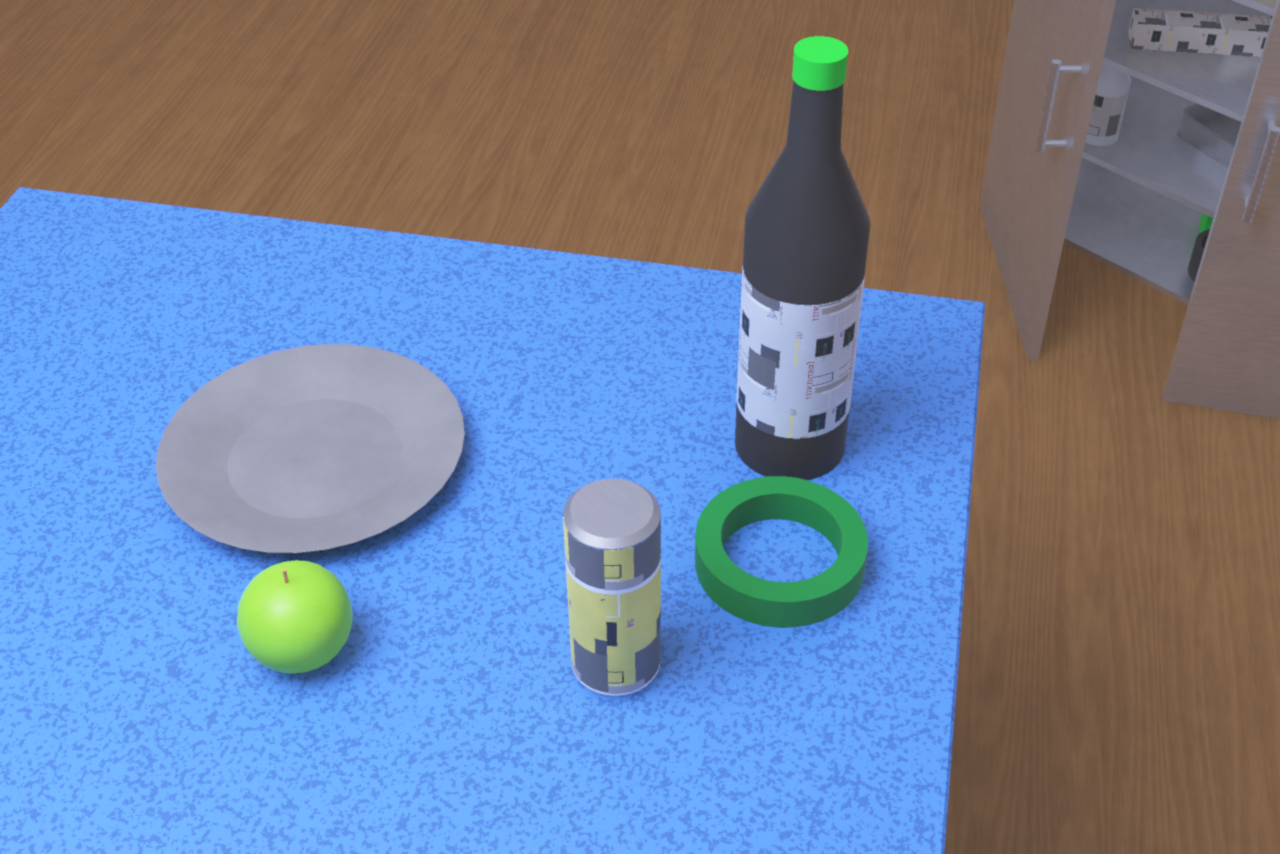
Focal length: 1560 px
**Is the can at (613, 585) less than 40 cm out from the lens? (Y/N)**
N

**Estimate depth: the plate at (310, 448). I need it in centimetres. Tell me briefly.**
That's 107 cm.

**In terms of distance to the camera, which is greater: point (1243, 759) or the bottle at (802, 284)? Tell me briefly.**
Probably point (1243, 759).

